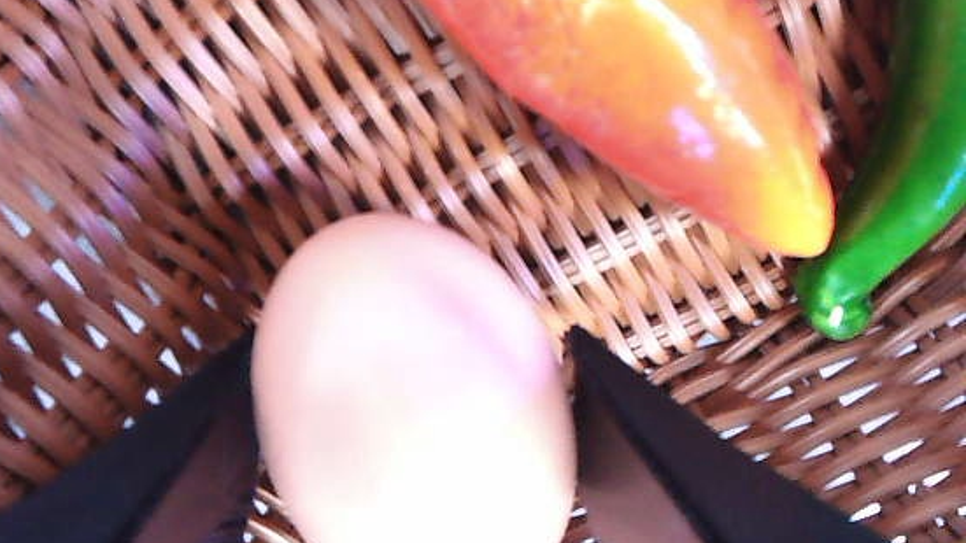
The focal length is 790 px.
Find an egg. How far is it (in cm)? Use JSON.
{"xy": [411, 401], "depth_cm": 9.4}
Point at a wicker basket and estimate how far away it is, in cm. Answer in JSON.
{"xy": [134, 69], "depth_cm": 12.2}
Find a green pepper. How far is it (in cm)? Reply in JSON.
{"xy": [905, 193], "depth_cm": 11.3}
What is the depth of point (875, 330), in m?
0.13
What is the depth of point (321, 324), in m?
0.10
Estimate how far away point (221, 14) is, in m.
0.12
